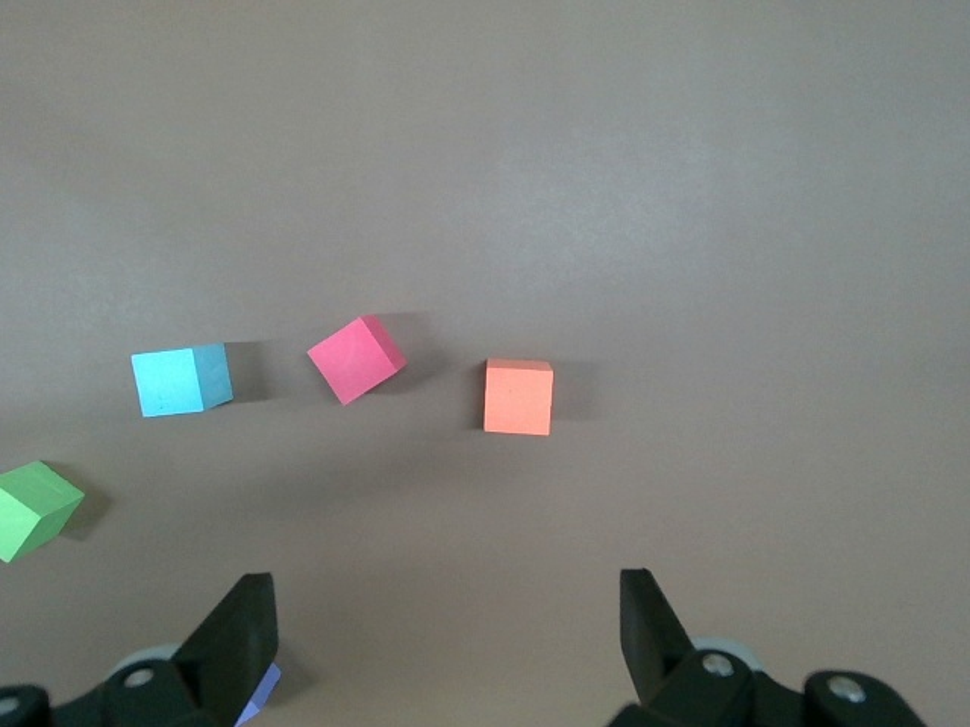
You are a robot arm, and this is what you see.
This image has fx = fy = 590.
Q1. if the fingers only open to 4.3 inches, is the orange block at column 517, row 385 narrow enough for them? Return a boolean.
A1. true

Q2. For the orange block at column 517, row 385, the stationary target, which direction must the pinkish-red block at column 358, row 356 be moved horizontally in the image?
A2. right

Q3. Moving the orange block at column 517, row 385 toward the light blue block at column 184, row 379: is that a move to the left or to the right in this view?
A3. left

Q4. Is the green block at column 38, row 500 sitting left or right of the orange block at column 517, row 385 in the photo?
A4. left

